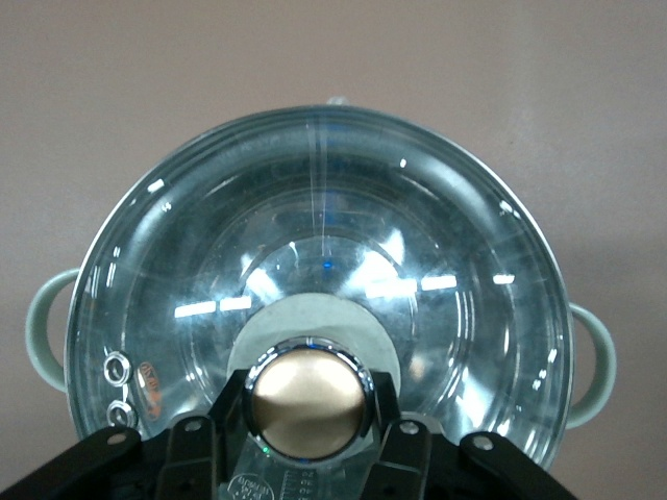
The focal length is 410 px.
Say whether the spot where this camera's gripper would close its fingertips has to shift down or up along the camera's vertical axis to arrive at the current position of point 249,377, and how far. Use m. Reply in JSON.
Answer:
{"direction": "up", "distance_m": 0.019}

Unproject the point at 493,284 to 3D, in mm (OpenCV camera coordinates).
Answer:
(79, 15, 204)

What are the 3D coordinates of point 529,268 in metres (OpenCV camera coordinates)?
(0.094, 0.007, 0.197)

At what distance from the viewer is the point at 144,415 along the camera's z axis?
20.4 centimetres

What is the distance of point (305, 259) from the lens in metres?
0.211

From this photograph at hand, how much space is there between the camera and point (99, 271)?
19.2cm

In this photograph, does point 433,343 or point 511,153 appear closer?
point 433,343

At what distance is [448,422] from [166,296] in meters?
0.162

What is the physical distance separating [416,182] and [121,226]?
5.68 inches

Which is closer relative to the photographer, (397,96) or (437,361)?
(437,361)

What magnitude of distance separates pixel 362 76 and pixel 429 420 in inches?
11.05

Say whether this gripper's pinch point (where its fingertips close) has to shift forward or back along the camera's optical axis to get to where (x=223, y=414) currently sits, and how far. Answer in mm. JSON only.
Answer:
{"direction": "back", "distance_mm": 39}

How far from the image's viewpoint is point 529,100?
32.6 centimetres

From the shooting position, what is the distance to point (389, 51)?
1.067 ft

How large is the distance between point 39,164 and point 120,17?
0.137 meters

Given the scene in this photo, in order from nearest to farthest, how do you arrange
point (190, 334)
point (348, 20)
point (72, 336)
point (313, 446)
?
point (313, 446) → point (72, 336) → point (190, 334) → point (348, 20)

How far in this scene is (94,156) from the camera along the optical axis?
0.328m

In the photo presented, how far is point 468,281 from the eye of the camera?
0.208 m

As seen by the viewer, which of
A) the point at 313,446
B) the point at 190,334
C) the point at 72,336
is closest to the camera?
the point at 313,446

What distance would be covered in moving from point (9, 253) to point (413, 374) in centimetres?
33.9

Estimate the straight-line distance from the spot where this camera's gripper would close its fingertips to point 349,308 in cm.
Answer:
4.3

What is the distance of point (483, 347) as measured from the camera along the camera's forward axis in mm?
208

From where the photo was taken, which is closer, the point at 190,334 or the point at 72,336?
the point at 72,336

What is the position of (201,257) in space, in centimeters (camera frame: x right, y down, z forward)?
(-7.2, 0.2, 21.5)

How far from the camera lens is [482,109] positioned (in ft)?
1.070

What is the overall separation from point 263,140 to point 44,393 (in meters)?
0.304

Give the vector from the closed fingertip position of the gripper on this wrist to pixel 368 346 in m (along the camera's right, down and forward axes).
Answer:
(0.024, -0.024, 0.004)
